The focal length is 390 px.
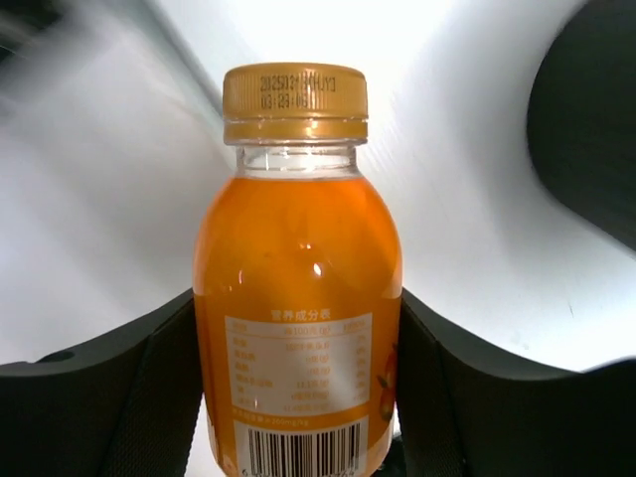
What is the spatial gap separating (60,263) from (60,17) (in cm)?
15.7

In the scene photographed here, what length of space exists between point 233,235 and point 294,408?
0.043 m

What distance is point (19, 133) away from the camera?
0.237 metres

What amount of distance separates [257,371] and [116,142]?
214 mm

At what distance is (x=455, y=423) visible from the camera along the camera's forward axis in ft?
0.233

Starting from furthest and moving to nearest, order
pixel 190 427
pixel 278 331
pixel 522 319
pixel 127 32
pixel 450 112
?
pixel 522 319 → pixel 450 112 → pixel 127 32 → pixel 190 427 → pixel 278 331

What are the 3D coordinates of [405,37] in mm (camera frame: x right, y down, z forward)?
(55, -130, 243)

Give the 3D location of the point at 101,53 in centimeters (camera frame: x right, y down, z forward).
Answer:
(-12.7, -11.3, 22.6)

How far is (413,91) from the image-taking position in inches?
10.09

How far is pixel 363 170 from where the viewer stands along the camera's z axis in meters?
0.275

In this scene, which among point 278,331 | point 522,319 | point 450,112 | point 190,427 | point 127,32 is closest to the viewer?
point 278,331

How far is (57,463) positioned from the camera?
0.064 m

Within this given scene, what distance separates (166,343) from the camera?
3.94 inches

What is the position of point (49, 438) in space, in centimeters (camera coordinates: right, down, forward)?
(-4.2, 3.0, 6.0)

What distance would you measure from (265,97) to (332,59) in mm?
177

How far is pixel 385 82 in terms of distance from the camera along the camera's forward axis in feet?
0.829

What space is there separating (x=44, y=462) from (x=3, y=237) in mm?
266

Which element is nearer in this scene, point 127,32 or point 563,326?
point 127,32

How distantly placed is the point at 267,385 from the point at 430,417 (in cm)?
3.7

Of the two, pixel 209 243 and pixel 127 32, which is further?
pixel 127 32

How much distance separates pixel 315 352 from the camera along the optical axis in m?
0.087

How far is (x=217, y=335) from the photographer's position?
3.74 inches

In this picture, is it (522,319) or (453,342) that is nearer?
(453,342)
